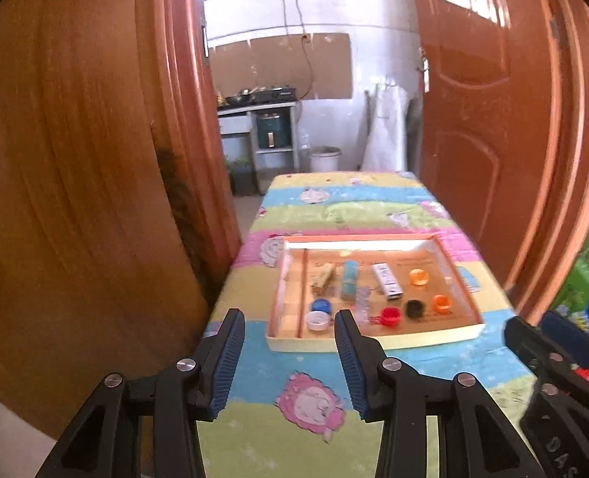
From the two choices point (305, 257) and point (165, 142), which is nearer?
point (165, 142)

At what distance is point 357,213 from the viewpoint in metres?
0.61

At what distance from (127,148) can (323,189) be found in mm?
607

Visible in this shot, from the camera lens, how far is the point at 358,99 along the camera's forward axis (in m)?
2.04

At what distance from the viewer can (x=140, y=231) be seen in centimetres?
23.9

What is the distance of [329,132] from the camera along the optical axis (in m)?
2.21

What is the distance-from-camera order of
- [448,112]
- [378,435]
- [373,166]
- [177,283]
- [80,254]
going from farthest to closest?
[373,166] > [448,112] > [177,283] > [378,435] > [80,254]

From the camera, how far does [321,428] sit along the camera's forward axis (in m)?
0.22

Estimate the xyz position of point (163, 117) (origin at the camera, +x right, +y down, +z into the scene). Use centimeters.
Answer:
(-18.5, -17.6, 30.0)

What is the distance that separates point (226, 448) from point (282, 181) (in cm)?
77.5

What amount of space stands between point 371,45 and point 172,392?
101.36 inches

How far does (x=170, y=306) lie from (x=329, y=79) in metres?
2.30

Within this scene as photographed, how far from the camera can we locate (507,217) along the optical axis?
2.008 feet

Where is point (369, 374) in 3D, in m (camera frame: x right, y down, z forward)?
(0.025, 0.045, 0.074)

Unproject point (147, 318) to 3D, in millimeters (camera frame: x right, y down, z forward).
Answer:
(-164, 87, 241)

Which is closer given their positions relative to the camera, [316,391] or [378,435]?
[378,435]

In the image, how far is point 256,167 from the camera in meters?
1.99

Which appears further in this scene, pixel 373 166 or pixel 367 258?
pixel 373 166

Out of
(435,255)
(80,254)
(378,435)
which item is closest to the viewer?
(80,254)

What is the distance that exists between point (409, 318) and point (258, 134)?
1.90 m

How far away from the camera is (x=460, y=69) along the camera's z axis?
679mm

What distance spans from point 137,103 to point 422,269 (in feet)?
1.61

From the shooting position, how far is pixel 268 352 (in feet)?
1.02
